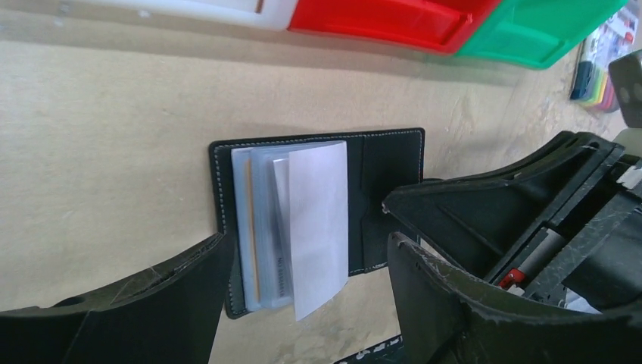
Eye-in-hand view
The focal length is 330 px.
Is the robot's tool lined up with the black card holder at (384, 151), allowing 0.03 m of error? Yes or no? No
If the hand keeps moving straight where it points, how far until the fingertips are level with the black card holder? 0.090 m
